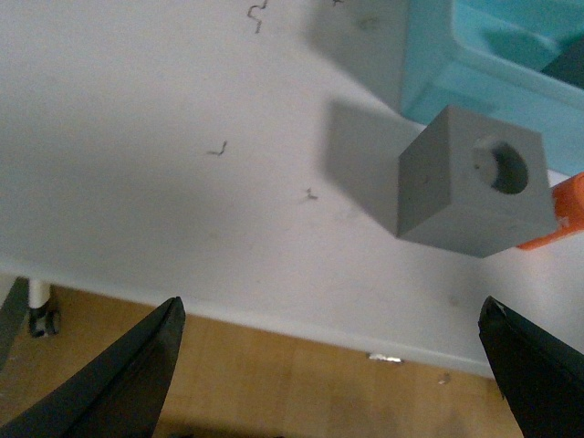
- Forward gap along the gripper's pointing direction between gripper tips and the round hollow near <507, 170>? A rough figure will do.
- approx. 20 centimeters
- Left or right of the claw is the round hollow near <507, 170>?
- right
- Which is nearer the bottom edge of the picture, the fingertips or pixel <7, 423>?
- pixel <7, 423>
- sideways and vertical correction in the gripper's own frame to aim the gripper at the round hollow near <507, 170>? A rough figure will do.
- 17 centimeters right, 4 centimeters down
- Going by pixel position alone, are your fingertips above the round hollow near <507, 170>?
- no
